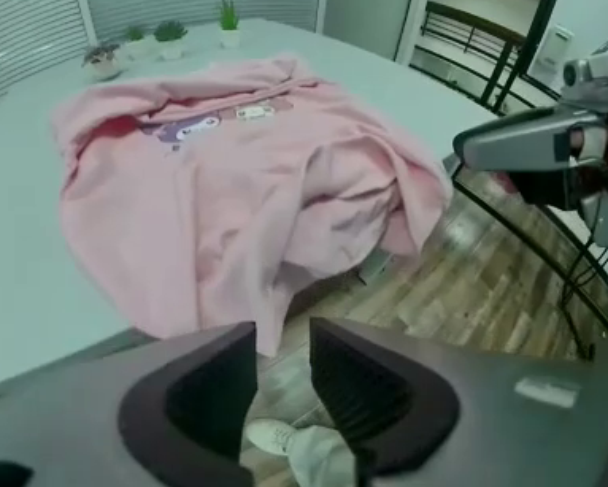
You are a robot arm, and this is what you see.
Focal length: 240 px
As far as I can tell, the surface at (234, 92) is 27.3 centimetres from the camera.
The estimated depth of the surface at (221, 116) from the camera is 25.6 centimetres.
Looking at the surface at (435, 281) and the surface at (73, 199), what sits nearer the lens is the surface at (73, 199).
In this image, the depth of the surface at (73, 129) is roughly 17.3 centimetres.
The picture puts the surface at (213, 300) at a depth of 13.6 centimetres.
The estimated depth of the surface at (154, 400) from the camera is 5.2 centimetres.
